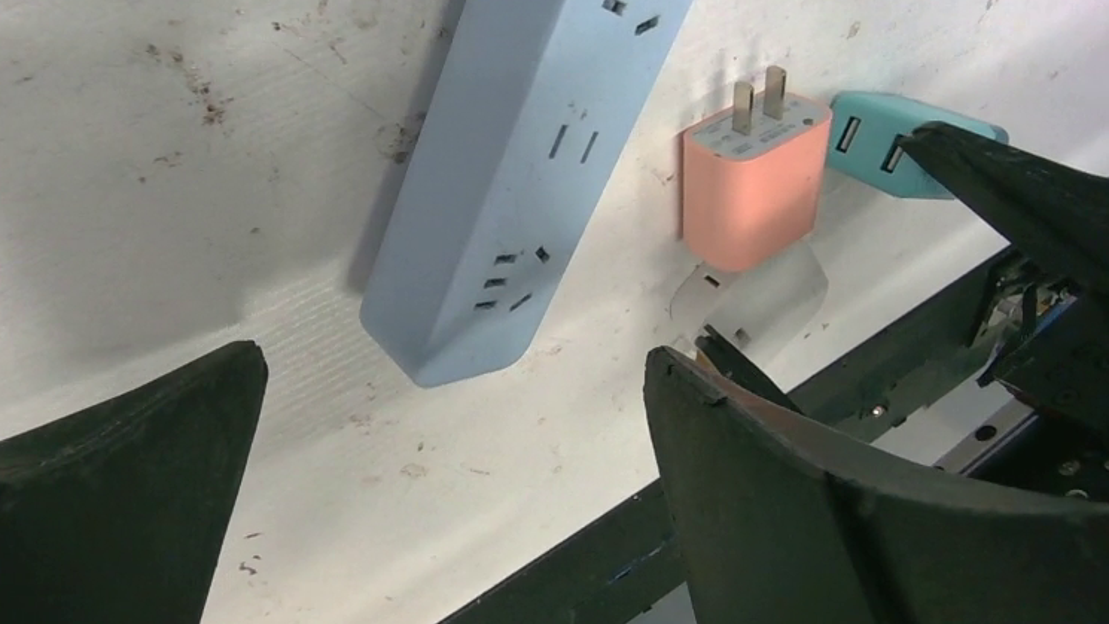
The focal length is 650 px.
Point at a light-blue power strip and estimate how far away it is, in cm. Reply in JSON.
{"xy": [547, 142], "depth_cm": 13.8}
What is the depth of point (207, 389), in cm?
11.9
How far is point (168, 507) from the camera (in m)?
0.104
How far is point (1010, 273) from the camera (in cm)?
39.0
